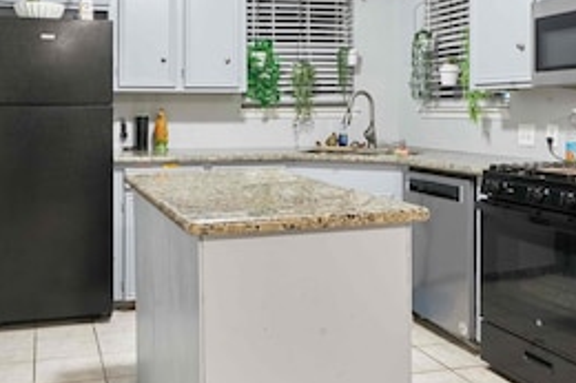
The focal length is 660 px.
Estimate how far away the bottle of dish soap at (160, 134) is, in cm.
453.9
